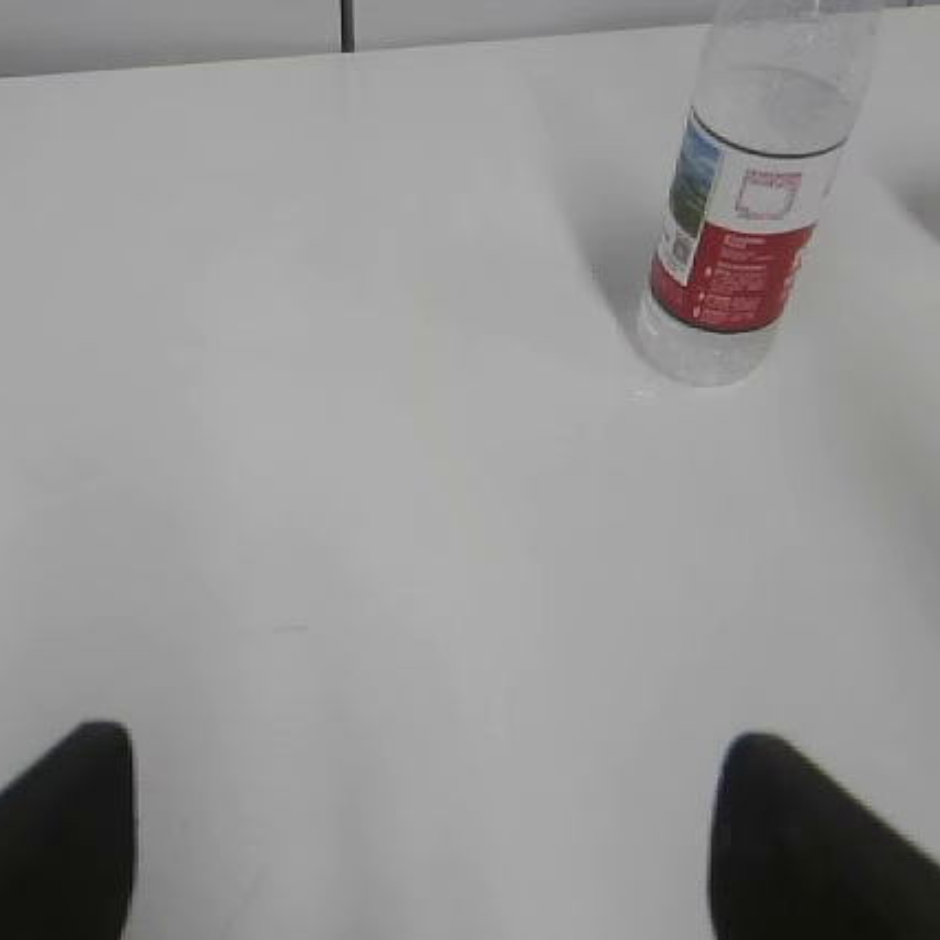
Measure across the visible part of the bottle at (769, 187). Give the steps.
Physical size ≈ 6.2 cm
Endpoints: (676, 162), (825, 202)
Apparent size = √((825 - 676)² + (202 - 162)²) = 154 px
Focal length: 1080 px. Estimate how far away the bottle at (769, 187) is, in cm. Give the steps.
Depth = focal length × physical size / apparent size = 1080 × 6.2 / 154 = 43.5 cm
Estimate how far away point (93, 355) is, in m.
0.51
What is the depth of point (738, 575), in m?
0.42
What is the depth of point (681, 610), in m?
0.41
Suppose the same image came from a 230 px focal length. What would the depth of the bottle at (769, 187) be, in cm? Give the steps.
Depth = focal length × physical size / apparent size = 230 × 6.2 / 154 = 9.3 cm
